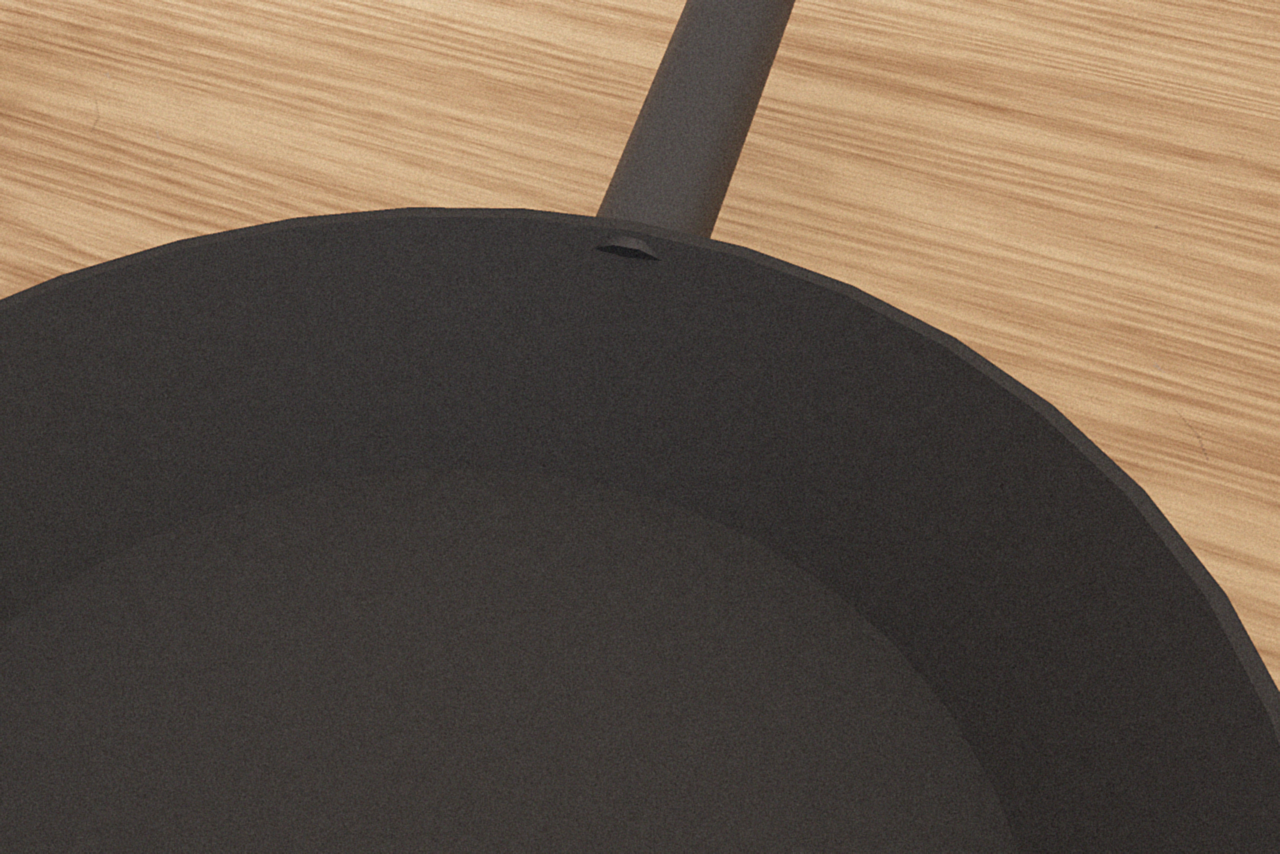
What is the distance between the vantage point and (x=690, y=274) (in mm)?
268

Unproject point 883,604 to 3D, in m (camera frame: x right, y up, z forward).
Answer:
(0.041, -0.030, 0.256)

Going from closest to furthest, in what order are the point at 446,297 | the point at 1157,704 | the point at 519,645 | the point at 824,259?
the point at 1157,704 → the point at 519,645 → the point at 446,297 → the point at 824,259

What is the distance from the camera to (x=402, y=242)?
0.28 meters

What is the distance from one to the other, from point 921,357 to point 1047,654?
5.3 cm

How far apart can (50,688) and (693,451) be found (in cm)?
11.7

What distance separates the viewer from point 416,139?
0.37 metres

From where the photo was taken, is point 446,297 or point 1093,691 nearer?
point 1093,691

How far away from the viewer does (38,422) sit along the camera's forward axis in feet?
0.86

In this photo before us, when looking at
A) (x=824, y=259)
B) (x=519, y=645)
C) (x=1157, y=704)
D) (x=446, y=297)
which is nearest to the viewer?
(x=1157, y=704)

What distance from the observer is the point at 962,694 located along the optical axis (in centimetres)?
24.3

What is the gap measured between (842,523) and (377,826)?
0.09 m

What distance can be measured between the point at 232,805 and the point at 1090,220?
22.7 centimetres

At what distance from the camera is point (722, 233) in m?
0.34

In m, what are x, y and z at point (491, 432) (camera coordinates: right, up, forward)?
(-0.028, -0.001, 0.283)

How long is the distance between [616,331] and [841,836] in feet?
0.32

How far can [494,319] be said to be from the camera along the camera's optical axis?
0.913 feet

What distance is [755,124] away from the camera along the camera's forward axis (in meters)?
0.38

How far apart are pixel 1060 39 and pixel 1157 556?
0.749ft

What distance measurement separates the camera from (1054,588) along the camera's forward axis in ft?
0.76

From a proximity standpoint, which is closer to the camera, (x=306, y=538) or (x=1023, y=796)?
(x=1023, y=796)

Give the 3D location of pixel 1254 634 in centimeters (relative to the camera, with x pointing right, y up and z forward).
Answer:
(10.6, -3.6, 26.0)

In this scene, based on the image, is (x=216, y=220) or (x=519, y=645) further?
(x=216, y=220)
